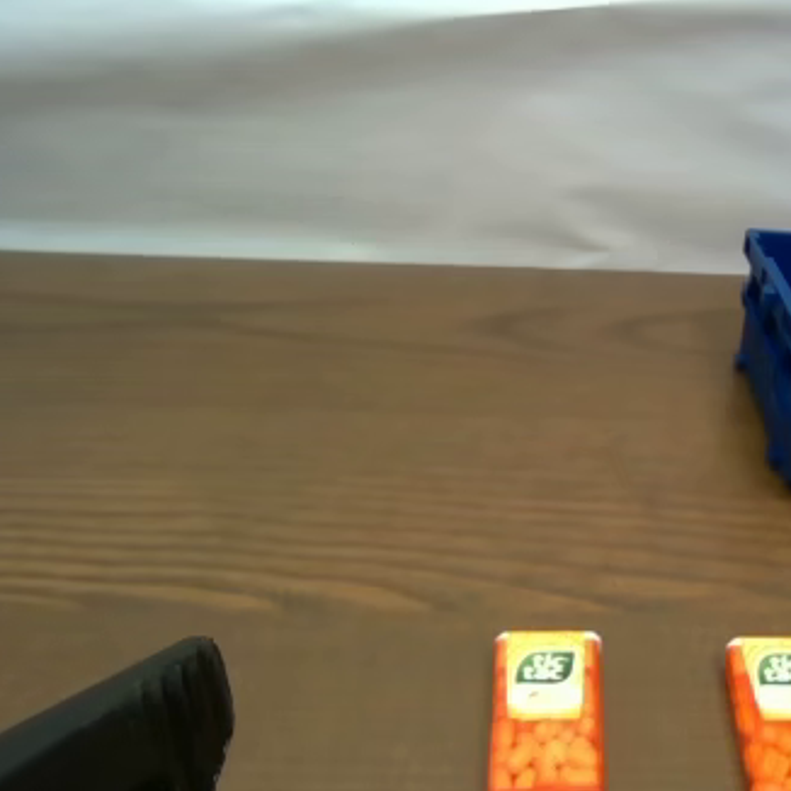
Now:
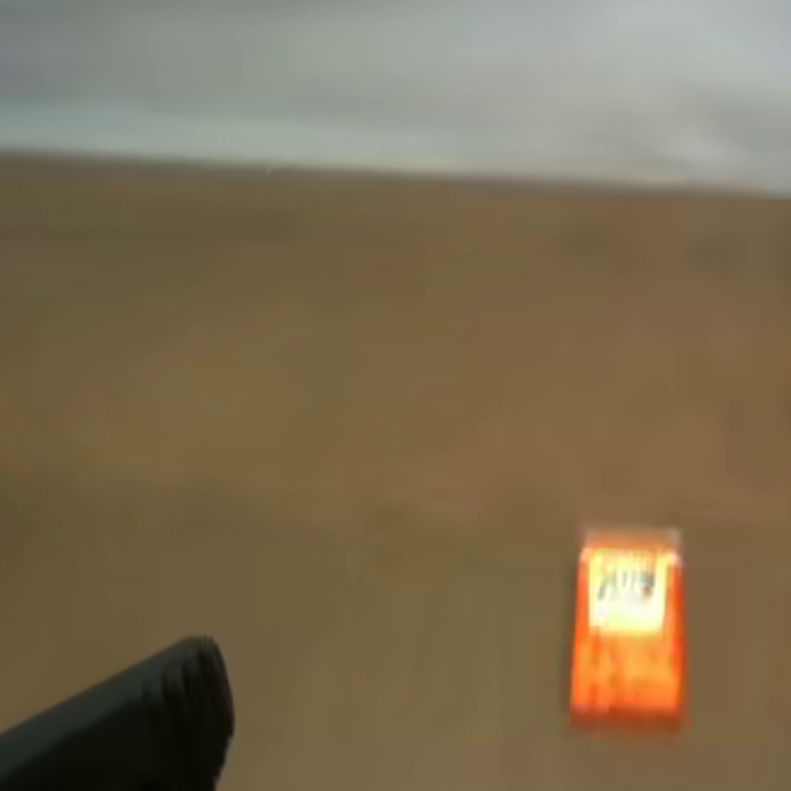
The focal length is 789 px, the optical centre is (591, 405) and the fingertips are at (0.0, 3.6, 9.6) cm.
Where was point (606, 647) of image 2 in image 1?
[525, 730]
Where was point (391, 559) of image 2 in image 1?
[303, 655]
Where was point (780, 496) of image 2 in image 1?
[694, 570]
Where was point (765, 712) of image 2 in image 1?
[686, 787]
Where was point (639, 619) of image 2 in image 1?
[558, 700]
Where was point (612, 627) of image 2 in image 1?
[531, 709]
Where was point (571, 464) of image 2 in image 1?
[487, 550]
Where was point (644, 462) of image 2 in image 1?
[560, 544]
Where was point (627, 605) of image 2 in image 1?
[545, 686]
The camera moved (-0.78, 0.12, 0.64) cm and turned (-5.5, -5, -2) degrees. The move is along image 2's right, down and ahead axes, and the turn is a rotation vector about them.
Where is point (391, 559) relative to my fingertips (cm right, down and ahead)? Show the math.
In image 1: (303, 655)
Lens distortion: small, but the point shifts too little to triangulate reliably
Depth by eye ≈ 30.6 cm
Right of the camera = (x − centre x) × depth / focal length = (391 − 591) × 30.6 / 789 = -7.8 cm
Down from the camera = (y − centre y) × depth / focal length = (559 − 405) × 30.6 / 789 = 6.0 cm
Offset = (right, down, depth) − fingertips = (-7.8, 6.0, 30.6) − (0.0, 3.6, 9.6) = (-7.8, 2.4, 21.0) cm
If I closed now, would that point be between the fingertips? no
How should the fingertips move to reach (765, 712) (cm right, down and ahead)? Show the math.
In image 1: (686, 787)
Lens distortion: small, but the point shifts too little to triangulate reliably
Depth by eye ≈ 26.1 cm
Right of the camera = (x − centre x) × depth / focal length = (765 − 591) × 26.1 / 789 = 5.8 cm
Down from the camera = (y − centre y) × depth / focal length = (712 − 405) × 26.1 / 789 = 10.2 cm
Offset = (right, down, depth) − fingertips = (5.8, 10.2, 26.1) − (0.0, 3.6, 9.6) = (5.8, 6.6, 16.5) cm
If I closed now, would that point be between the fingertips? no
